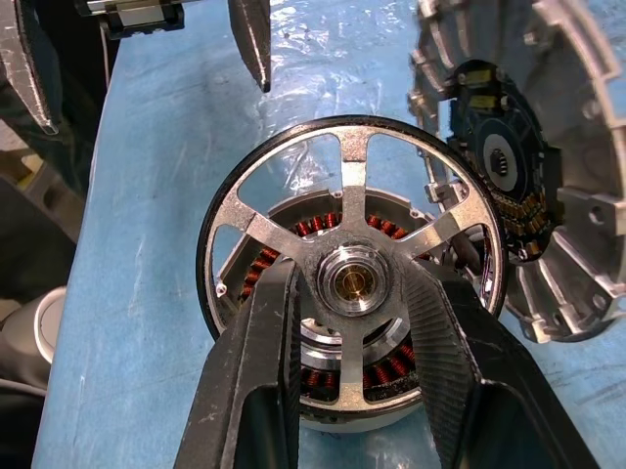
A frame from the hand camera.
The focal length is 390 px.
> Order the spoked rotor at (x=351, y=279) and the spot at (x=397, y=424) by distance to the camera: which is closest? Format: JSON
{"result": "spoked rotor at (x=351, y=279)"}
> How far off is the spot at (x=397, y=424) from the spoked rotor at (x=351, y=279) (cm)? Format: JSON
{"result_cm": 7.4}
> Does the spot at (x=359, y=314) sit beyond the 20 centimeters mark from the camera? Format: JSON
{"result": false}
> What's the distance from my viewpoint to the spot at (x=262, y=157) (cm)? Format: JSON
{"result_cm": 9.4}
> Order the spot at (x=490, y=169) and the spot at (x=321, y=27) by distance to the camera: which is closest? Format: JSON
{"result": "spot at (x=490, y=169)"}
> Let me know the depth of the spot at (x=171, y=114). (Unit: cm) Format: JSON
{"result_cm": 29.0}
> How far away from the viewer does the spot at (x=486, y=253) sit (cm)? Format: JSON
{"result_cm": 9.9}
